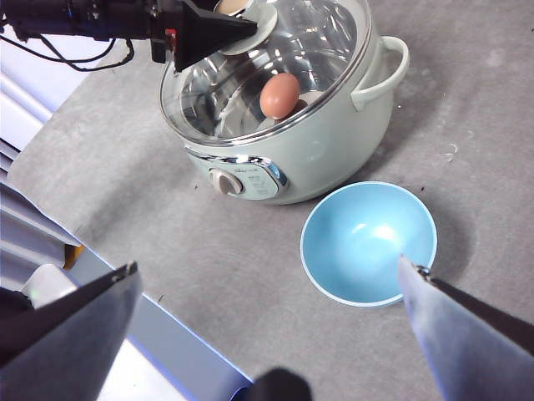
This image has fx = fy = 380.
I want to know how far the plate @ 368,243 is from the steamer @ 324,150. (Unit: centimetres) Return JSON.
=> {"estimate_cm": 10.4}
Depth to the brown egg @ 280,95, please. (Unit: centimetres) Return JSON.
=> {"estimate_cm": 42.9}
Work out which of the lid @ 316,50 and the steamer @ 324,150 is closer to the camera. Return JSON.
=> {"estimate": "steamer"}
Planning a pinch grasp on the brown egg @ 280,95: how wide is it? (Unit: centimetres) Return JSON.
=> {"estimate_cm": 4.3}
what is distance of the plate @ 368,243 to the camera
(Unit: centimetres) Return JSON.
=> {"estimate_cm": 37.8}
